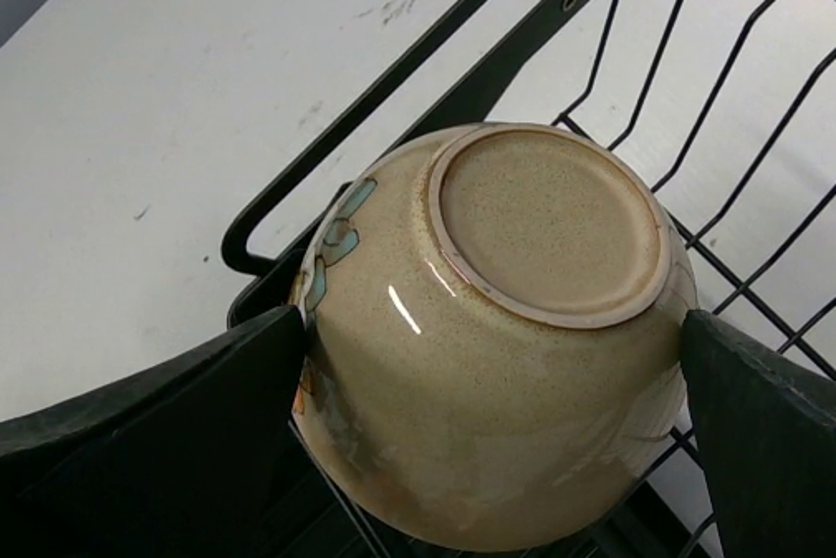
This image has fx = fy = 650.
### Hey, how wide's the beige bowl? (in m)
0.081 meters

### What's the camera depth reading for the beige bowl? (in m)
0.129 meters

